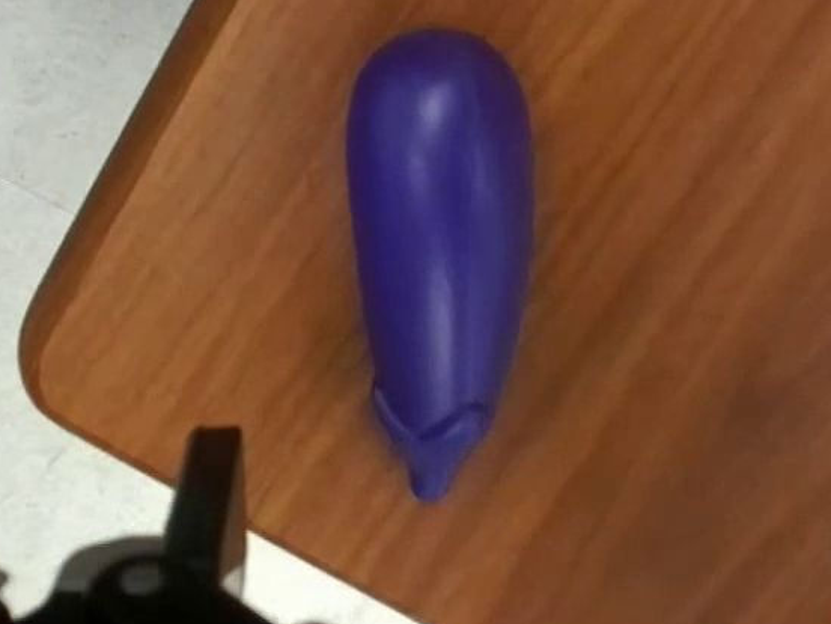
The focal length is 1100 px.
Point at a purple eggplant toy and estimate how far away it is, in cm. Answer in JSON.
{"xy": [441, 116], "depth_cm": 19.0}
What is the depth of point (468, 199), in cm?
19.7
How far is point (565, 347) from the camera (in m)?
0.225
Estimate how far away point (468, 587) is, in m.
0.241
